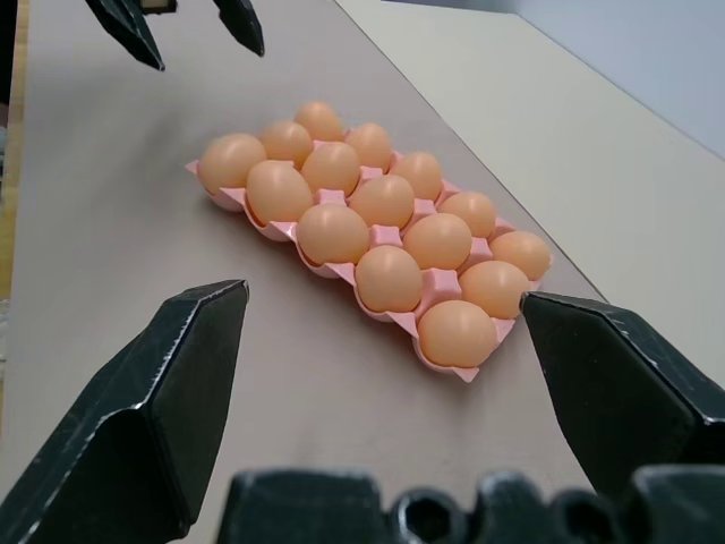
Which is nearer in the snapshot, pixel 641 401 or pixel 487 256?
pixel 641 401

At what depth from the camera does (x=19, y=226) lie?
26.9 centimetres

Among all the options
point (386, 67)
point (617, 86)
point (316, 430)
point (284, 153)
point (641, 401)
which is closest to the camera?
point (641, 401)

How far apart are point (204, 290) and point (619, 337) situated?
71 mm

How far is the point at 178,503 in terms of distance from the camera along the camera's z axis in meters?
0.064

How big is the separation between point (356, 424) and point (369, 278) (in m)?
0.077

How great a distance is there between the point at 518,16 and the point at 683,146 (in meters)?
0.385

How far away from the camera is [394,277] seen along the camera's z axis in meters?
0.245

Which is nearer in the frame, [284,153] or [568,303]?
[568,303]

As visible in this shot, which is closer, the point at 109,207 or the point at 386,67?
the point at 109,207

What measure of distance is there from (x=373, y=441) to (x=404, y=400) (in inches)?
1.21

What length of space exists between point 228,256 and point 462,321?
152 mm

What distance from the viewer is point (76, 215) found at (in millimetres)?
284

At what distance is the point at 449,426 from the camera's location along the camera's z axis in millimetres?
236

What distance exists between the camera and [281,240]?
287 mm

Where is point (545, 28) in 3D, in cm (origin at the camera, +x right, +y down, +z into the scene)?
(31.2, -40.0, 73.5)

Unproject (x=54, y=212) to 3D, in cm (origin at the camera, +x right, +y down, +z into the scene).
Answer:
(-19.2, -3.7, 28.2)

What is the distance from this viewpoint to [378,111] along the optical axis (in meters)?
0.463

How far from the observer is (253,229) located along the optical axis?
1.018 feet

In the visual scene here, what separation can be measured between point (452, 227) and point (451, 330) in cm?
7.4

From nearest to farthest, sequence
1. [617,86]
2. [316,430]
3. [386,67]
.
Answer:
[316,430], [386,67], [617,86]

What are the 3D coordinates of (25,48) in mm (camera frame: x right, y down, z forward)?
(-307, -206, 412)

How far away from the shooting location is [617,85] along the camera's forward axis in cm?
65.5
